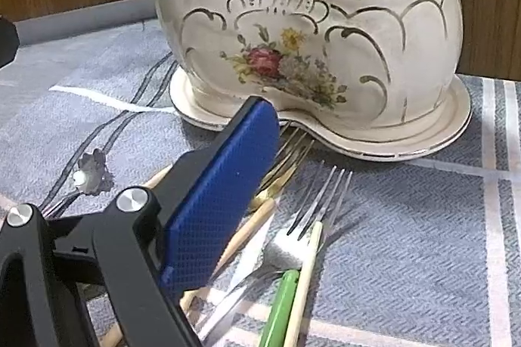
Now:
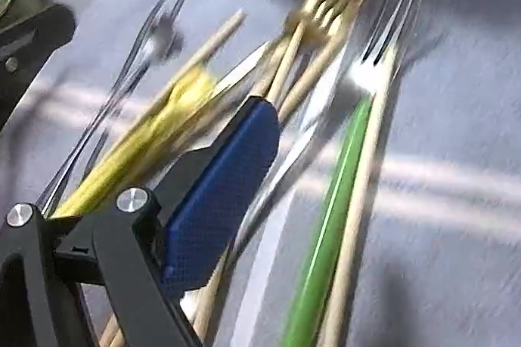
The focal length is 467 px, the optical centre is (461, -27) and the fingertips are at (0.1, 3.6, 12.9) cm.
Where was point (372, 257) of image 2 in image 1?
out of view
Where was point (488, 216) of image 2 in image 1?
out of view
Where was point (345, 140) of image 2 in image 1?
[275, 298]
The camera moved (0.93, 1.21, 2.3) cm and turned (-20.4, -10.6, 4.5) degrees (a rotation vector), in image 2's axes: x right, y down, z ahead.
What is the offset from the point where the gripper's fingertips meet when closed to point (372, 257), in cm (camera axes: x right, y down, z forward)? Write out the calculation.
In image 1: out of view, so can't triangulate
Estimated depth: about 13.8 cm
Right of the camera: about -3.1 cm
Down from the camera: about 9.8 cm
Offset = (right, down, depth) - fingertips = (-3.1, 9.8, 13.8) - (0.1, 3.6, 12.9) = (-3.2, 6.2, 0.9) cm
Between the fingers? no
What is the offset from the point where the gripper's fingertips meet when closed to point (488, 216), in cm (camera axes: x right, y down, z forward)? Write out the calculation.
In image 1: out of view, so can't triangulate
Estimated depth: about 14.7 cm
Right of the camera: about 0.9 cm
Down from the camera: about 8.5 cm
Offset = (right, down, depth) - fingertips = (0.9, 8.5, 14.7) - (0.1, 3.6, 12.9) = (0.8, 4.9, 1.8) cm
Between the fingers? no
